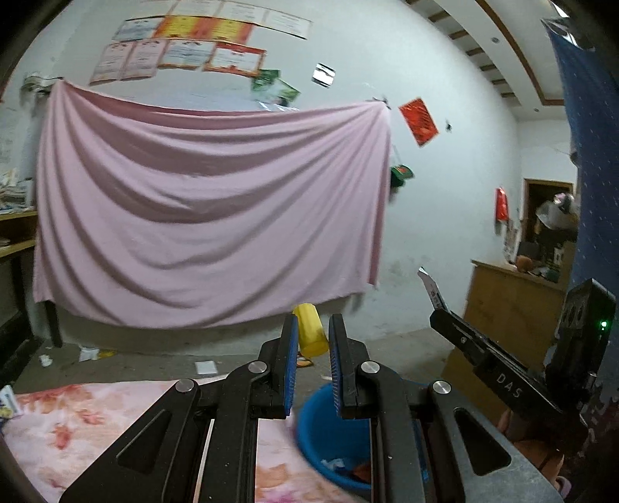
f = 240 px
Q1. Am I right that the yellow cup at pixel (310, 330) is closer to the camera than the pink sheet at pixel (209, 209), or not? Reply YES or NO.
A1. YES.

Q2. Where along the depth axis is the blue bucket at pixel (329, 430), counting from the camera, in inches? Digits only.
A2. 15.4

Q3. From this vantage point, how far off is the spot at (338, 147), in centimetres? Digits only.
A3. 108.5

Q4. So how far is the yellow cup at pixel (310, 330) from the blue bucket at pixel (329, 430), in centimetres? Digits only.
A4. 41.9

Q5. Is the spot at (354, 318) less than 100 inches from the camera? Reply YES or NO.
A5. YES.

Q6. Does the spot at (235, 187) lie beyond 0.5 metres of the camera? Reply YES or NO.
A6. YES.

